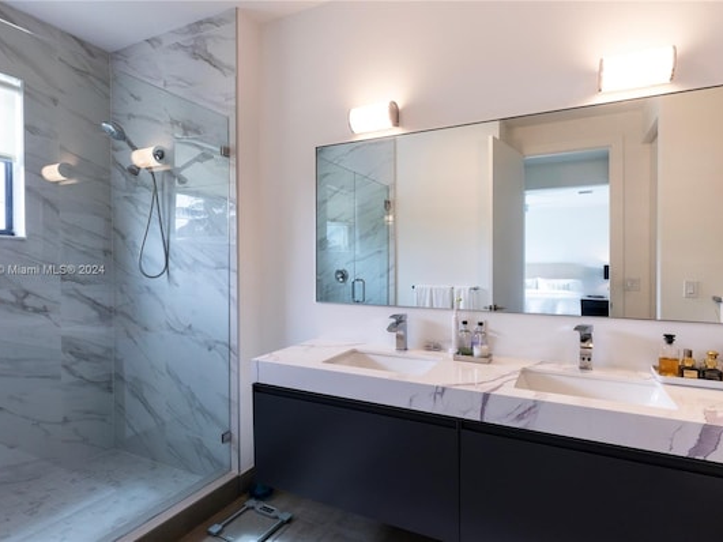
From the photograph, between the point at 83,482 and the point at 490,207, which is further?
the point at 83,482

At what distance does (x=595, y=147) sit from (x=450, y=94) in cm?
66

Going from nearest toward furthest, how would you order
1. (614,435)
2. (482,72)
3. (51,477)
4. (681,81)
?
(614,435), (681,81), (482,72), (51,477)

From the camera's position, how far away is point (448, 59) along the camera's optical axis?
1.85 metres

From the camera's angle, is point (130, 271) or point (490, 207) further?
point (130, 271)

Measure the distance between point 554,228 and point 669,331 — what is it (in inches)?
21.8

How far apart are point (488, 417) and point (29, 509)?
2.17 meters

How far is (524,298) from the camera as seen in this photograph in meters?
1.72

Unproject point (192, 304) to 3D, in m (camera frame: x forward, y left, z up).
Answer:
(2.33, 0.96, -0.19)

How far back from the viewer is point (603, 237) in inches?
62.8

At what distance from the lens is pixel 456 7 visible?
1818mm

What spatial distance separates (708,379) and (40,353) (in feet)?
9.60

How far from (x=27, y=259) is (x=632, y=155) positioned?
279 centimetres

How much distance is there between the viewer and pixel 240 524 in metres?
1.91

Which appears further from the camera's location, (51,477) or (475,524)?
(51,477)

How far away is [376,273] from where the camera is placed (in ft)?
6.78

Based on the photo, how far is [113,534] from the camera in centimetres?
170

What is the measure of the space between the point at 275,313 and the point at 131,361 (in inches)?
37.2

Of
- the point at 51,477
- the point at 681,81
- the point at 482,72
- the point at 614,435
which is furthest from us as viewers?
the point at 51,477

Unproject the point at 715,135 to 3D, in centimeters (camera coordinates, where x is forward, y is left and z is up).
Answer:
(142, -125, 48)

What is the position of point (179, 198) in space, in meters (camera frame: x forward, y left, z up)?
(2.34, 1.04, 0.42)

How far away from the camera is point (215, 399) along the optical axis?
2266mm

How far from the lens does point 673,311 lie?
1.49 meters
